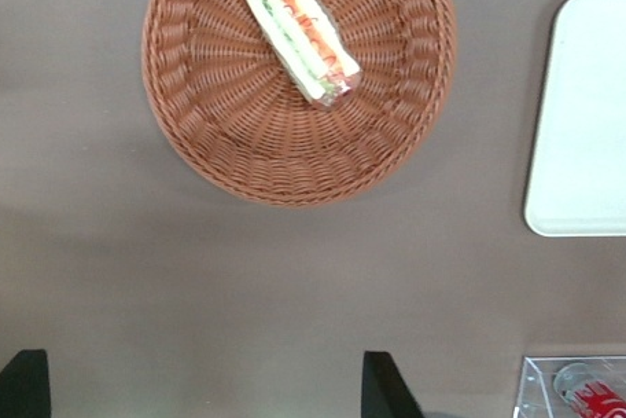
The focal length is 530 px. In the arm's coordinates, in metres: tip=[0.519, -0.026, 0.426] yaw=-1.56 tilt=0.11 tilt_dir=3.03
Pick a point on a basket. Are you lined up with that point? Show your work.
Basket: at (228, 109)
Going straight down, the gripper lands at: (240, 130)
Offset right in the picture ≈ -0.013 m
Offset up in the picture ≈ 0.021 m
Picture right, in the arm's axes = (cos(yaw), sin(yaw)) = (cos(-1.56), sin(-1.56)) = (0.011, -1.000)
Picture up, in the arm's axes = (-sin(yaw), cos(yaw)) = (1.000, 0.011)
Move = offset right × picture right + offset up × picture up = -0.013 × (0.011, -1.000) + 0.021 × (1.000, 0.011) = (0.021, 0.013) m
Target = tip + move = (0.519, -0.026) + (0.021, 0.013) = (0.540, -0.013) m
Distance to move = √(0.021² + 0.013²) = 0.025 m
Lined up (within 0.02 m)? 0.025 ≥ 0.02, so no
